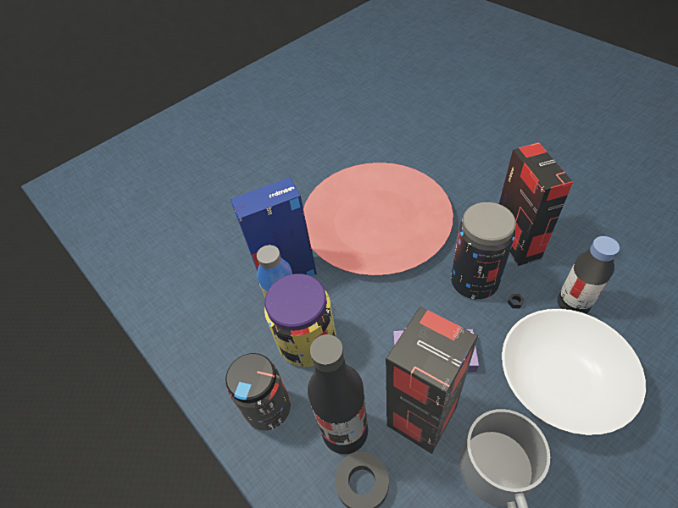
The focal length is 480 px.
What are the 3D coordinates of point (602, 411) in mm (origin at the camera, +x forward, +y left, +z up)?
(597, -326, -196)

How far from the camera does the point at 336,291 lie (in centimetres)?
75.5

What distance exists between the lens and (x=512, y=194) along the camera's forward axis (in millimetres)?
711

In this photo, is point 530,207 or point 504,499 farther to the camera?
point 530,207

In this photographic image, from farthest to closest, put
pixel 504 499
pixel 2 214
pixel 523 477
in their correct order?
pixel 2 214 → pixel 523 477 → pixel 504 499

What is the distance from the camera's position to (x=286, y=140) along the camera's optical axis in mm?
992

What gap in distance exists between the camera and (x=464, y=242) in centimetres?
64.2

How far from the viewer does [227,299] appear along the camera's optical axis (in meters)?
0.764

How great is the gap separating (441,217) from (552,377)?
0.303 meters

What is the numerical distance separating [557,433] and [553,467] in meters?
0.042

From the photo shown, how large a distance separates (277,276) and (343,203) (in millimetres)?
264

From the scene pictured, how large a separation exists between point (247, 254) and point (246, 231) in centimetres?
17.9

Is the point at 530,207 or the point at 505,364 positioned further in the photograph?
the point at 530,207

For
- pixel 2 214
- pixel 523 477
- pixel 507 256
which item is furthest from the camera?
pixel 2 214

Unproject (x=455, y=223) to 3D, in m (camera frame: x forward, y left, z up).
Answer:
(0.820, -0.198, 0.053)

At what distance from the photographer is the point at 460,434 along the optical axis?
60.8cm

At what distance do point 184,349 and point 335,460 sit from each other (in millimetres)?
277

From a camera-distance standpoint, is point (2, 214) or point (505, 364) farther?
point (2, 214)

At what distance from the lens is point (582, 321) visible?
0.646 metres

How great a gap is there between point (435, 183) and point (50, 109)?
2.294 metres

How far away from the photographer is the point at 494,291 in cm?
71.7

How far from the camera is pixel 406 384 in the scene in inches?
19.00

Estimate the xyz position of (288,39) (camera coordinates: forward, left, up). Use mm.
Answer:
(2612, 273, 1164)
